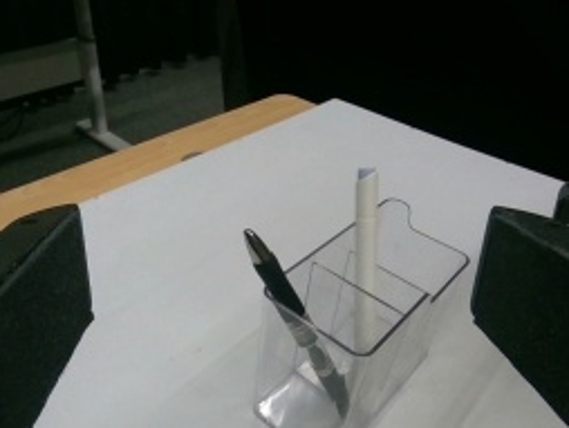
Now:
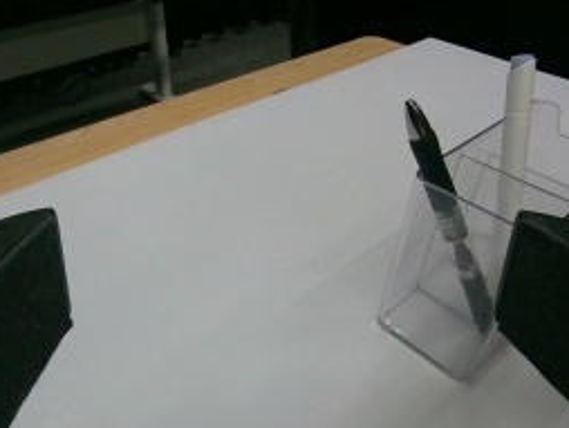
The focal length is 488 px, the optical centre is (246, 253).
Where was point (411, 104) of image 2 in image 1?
[248, 231]
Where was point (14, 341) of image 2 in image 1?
on the gripper
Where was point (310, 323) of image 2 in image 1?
[191, 414]
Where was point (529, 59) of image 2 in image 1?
[372, 171]
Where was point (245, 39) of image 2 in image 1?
[182, 73]
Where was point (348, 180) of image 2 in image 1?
[242, 255]
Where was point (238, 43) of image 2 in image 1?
[175, 78]
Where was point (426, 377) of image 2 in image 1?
out of view
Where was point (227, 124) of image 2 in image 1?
[132, 196]
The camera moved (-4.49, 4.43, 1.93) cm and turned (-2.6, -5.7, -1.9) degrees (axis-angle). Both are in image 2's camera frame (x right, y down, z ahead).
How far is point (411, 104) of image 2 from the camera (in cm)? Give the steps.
Match in image 1: (248, 231)
Lens distortion: small
Corrected for the turn = (248, 231) rotated by (2.6, 5.7, 1.9) degrees = (298, 209)
Shift in x = 298 − 411 = -113 px
Pixels from centre = 298 − 246 = 52 px
Depth = (focal length × move right − pixels from centre × move ahead) ÷ shift = (488 × (-4.49) − 52 × 1.93) ÷ (-113) = (-2191.12 − 100.36) ÷ (-113) = -2291.48 ÷ (-113) = 20.3 cm
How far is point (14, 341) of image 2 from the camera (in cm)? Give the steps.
Match in image 1: it moves with the camera, so can't triangulate
Depth ≈ 7.4 cm
